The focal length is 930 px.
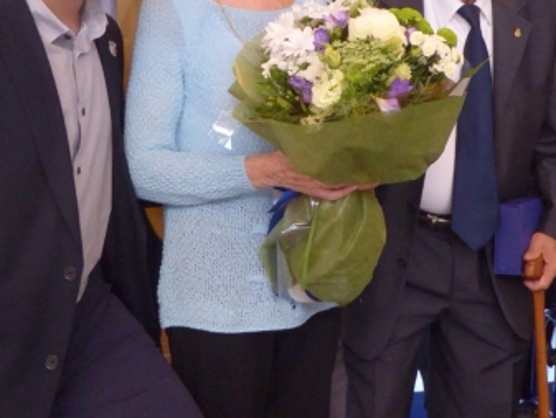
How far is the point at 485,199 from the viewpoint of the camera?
2208 millimetres

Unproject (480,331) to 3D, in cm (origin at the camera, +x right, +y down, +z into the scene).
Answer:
(51, 31, 233)

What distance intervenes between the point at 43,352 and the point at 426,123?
0.81 m

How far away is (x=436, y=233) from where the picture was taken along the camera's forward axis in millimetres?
2274

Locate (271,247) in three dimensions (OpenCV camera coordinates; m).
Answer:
(-0.01, 0.08, 1.94)

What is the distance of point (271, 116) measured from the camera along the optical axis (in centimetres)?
173

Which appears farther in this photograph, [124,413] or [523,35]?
[523,35]

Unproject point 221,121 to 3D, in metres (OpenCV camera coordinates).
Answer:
(-0.11, -0.18, 1.90)

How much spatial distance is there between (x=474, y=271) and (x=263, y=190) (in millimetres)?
635

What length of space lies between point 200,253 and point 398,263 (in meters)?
0.51

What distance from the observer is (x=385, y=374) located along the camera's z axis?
228 centimetres

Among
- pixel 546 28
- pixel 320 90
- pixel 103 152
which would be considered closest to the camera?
pixel 320 90

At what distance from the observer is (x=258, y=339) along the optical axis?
2.01 metres

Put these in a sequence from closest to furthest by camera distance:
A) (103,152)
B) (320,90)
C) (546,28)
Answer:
(320,90)
(103,152)
(546,28)

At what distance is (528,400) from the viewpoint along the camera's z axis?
316 centimetres

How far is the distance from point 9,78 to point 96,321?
1.80 ft

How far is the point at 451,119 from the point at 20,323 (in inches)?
33.7

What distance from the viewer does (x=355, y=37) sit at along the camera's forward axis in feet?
5.50

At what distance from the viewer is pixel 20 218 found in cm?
171

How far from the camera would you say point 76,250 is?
179 centimetres

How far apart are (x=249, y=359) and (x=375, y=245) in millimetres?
356

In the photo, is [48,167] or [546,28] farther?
[546,28]

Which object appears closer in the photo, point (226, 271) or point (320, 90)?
point (320, 90)
